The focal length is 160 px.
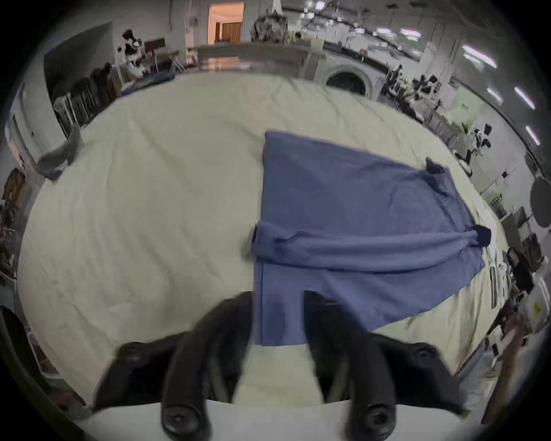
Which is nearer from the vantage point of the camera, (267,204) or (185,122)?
(267,204)

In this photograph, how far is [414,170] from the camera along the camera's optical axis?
0.980ft

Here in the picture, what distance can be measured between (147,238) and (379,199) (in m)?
0.33

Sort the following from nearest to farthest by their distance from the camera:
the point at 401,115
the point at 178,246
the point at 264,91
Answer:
the point at 178,246
the point at 264,91
the point at 401,115

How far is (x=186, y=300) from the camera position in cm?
13.1

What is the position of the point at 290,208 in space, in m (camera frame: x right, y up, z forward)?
(0.017, 0.015, 0.193)

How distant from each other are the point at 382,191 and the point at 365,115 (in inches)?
14.36

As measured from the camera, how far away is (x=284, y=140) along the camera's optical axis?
0.25m

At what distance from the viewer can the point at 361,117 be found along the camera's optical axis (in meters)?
0.40

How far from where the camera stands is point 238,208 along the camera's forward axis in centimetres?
18.3

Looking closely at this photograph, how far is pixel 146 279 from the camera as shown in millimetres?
129

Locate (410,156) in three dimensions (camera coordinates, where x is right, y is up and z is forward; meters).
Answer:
(0.380, 0.181, 0.336)

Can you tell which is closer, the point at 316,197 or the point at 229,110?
the point at 316,197

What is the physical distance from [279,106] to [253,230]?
0.33 meters

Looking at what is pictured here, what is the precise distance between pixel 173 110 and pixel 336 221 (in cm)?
42.1

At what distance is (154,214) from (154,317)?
117 millimetres

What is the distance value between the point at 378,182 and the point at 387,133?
0.29 metres

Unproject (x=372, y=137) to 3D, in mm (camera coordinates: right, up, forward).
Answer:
(247, 213, 335)

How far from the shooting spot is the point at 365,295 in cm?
15.9

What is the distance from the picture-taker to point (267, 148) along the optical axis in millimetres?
237

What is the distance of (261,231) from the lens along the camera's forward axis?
0.17 metres

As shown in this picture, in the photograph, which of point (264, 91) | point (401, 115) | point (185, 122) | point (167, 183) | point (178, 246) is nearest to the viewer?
point (178, 246)

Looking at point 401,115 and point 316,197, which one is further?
point 401,115
